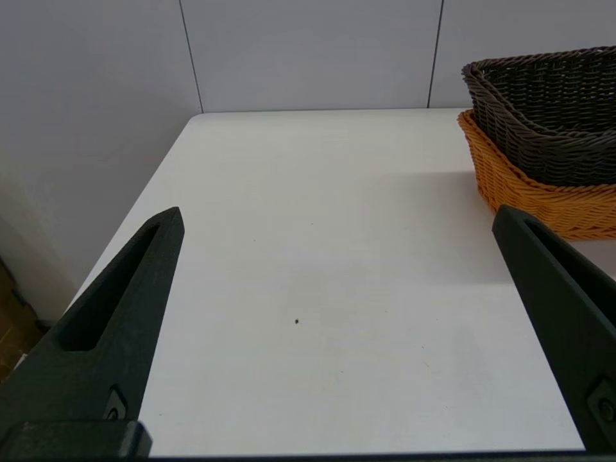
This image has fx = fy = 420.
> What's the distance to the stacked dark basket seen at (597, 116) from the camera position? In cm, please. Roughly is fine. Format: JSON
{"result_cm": 52}
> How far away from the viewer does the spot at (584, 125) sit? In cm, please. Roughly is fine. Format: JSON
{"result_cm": 52}
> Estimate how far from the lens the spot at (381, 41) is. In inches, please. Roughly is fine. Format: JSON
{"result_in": 25}
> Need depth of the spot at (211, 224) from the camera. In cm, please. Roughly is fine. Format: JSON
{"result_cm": 48}
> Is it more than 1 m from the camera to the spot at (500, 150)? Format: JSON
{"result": false}
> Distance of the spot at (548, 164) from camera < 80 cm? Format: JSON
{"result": true}
